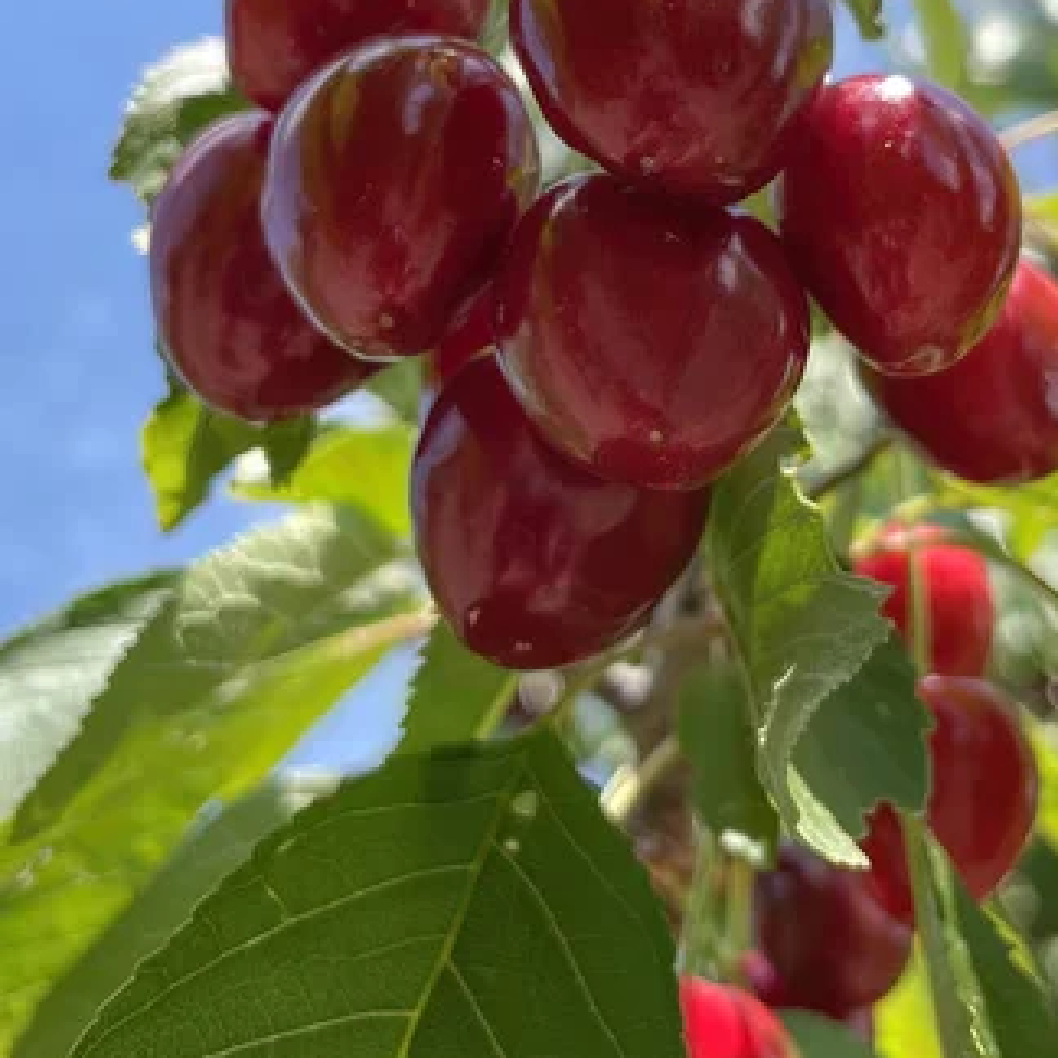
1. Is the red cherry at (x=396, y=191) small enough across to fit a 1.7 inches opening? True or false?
True.
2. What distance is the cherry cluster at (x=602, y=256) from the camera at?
8.8 inches.
